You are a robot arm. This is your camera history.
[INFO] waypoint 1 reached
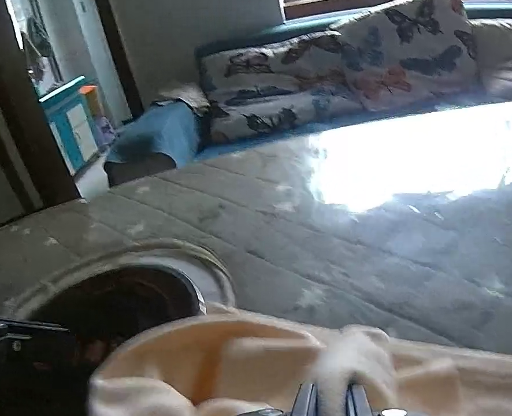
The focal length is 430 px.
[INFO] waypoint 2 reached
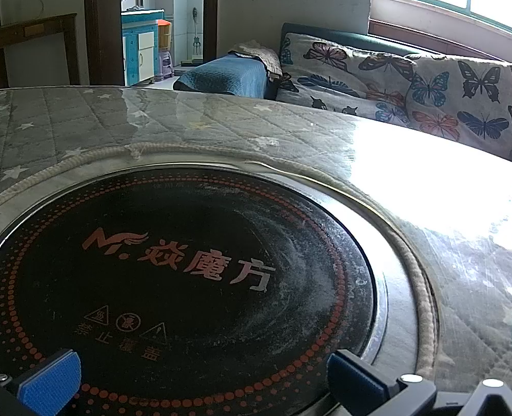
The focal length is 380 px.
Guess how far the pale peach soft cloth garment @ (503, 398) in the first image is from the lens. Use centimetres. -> Close to 17.4 centimetres.
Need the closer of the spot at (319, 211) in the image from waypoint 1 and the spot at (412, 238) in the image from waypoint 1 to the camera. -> Pretty sure it's the spot at (412, 238) in the image from waypoint 1.
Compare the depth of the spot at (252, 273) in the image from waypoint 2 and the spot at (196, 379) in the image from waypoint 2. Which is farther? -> The spot at (252, 273) in the image from waypoint 2 is further.
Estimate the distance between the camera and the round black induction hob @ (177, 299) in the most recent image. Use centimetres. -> Maybe 17.8 centimetres.
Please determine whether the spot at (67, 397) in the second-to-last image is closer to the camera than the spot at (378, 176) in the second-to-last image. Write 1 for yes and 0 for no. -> 1
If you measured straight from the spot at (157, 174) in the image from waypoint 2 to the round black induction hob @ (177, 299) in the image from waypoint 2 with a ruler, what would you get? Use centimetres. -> 13.6 centimetres or so.
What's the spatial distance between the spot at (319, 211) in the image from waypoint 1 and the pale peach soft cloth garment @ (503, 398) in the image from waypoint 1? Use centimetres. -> It's about 25.8 centimetres.
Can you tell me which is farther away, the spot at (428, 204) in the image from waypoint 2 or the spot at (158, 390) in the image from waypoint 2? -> The farther one is the spot at (428, 204) in the image from waypoint 2.
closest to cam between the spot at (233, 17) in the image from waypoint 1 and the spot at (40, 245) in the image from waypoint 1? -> The spot at (40, 245) in the image from waypoint 1 is the nearer one.
